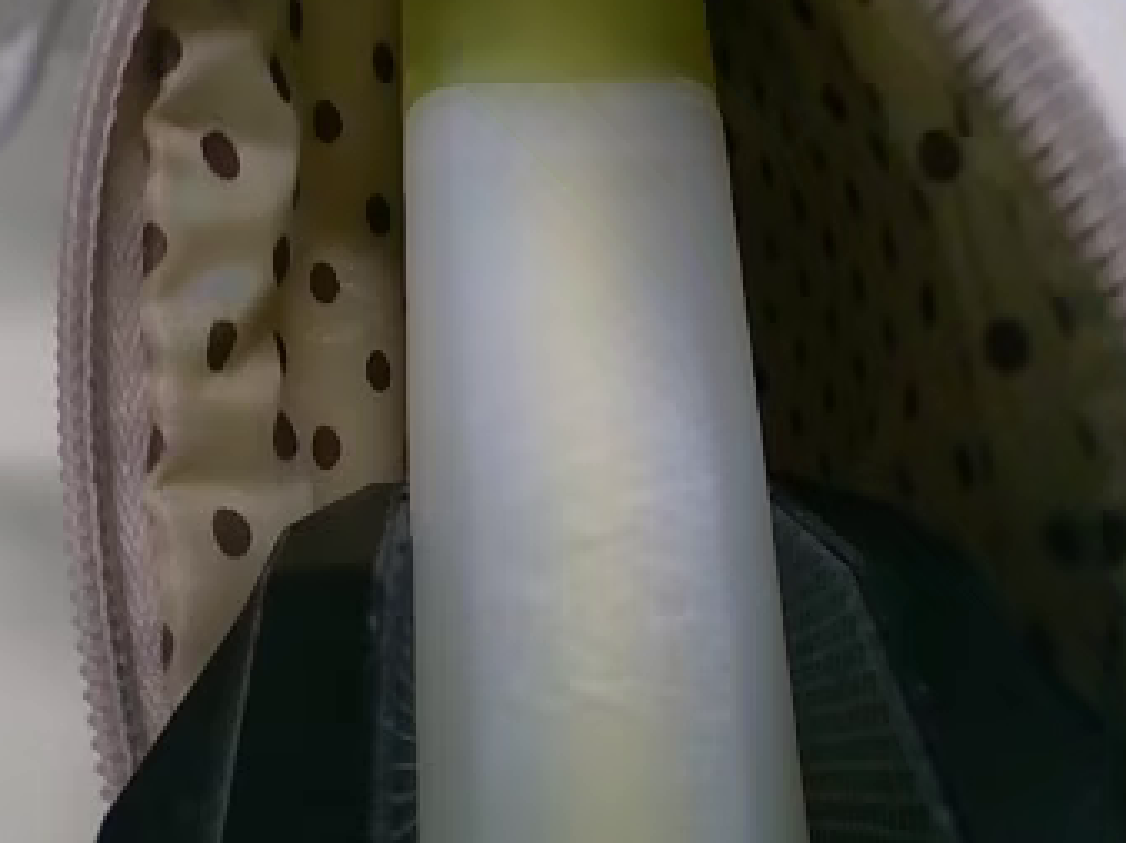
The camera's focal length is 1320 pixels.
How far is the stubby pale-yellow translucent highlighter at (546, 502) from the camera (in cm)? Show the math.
Physical size ≈ 2.3 cm
Edges: (412, 505), (768, 498)
Size in the image = √((768 − 412)² + (505 − 498)²) = 356 px
Distance from the camera = focal length × physical size / size in the image = 1320 × 2.3 / 356 = 8.5 cm
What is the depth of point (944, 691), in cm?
6.8
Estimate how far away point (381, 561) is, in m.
0.083
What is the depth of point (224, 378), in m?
0.102
